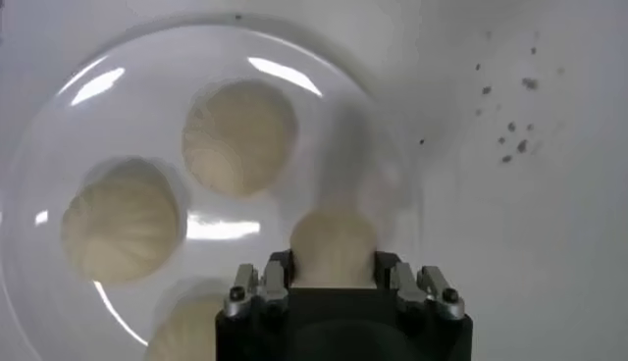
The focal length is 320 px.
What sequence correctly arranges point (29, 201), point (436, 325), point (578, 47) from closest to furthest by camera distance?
point (436, 325), point (29, 201), point (578, 47)

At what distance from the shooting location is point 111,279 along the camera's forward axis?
0.229 meters

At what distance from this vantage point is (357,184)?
10.58 inches

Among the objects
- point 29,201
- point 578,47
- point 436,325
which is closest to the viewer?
point 436,325

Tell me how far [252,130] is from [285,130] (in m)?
0.026

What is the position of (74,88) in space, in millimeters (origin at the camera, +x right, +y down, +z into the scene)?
(-180, -69, 235)

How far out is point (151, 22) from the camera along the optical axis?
0.261 m

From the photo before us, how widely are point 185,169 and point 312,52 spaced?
0.452ft

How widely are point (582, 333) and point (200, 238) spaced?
1.203ft

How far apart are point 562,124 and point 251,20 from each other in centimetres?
29.2

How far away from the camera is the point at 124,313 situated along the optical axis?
26.5 cm

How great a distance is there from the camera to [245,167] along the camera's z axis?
25.1 centimetres

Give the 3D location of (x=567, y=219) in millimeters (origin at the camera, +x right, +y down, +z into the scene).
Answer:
(234, 35, 298)

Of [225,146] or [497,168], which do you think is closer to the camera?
[225,146]

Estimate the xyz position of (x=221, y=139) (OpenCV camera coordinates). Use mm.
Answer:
(-74, -32, 247)

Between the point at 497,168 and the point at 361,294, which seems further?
the point at 497,168

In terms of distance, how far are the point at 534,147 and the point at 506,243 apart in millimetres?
92

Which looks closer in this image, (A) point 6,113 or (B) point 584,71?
(A) point 6,113

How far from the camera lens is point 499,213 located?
0.962 ft

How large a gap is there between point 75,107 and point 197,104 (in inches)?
3.47

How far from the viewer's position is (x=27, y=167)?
238mm

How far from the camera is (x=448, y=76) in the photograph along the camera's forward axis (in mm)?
281

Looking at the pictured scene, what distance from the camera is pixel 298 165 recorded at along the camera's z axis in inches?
10.60
